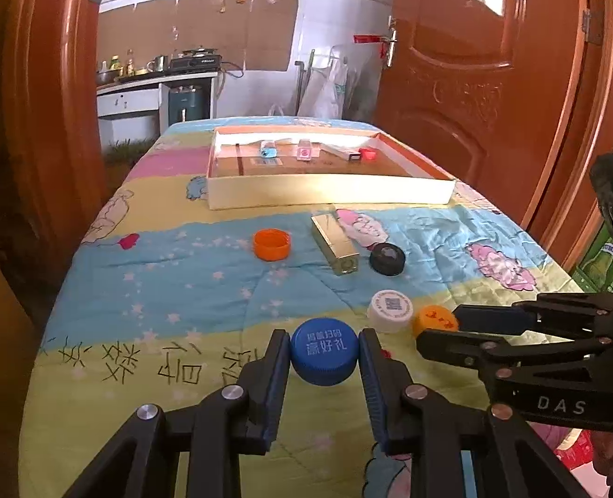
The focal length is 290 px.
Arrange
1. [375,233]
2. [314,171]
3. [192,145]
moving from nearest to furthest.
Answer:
[375,233], [314,171], [192,145]

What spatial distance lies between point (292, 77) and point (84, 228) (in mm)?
2136

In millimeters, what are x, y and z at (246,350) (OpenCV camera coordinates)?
(-35, 57, 154)

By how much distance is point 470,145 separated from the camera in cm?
67.8

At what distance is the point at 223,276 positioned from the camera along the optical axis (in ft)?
0.658

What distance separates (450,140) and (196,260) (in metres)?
0.825

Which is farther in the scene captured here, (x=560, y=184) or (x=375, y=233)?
(x=560, y=184)

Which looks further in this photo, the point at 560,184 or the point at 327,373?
the point at 560,184

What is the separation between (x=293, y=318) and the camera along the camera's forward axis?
17.8 centimetres

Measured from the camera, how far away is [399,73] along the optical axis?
92.7cm

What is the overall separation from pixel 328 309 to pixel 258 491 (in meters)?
0.122

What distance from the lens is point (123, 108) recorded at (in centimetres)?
131.5

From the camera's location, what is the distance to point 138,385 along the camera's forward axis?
0.401 feet

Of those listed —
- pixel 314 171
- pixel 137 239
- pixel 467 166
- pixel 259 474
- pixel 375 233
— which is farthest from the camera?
pixel 467 166

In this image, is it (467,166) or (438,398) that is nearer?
(438,398)

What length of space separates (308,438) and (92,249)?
230 millimetres

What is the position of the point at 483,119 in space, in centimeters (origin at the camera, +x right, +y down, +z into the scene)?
(47.0, -36.0, 61.2)

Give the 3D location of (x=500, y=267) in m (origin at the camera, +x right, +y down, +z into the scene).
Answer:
(0.197, 0.016, 0.244)

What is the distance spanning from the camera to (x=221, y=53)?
1.680 meters

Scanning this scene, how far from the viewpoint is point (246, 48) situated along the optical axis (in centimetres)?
170.9

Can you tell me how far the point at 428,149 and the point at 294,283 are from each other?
0.852 meters

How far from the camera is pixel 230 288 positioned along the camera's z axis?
192mm

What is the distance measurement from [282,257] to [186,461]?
0.159 metres
